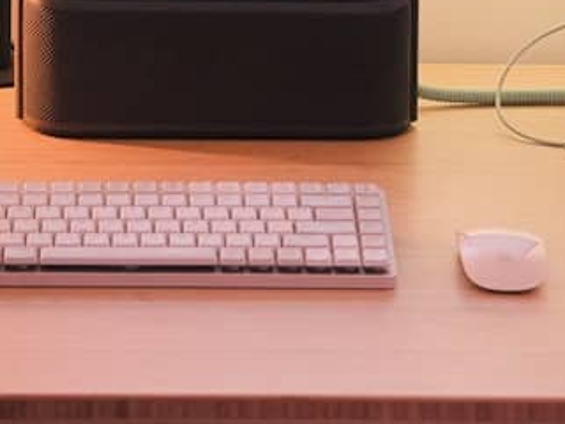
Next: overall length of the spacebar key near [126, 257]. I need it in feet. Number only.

0.4

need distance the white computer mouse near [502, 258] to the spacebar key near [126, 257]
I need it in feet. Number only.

0.8

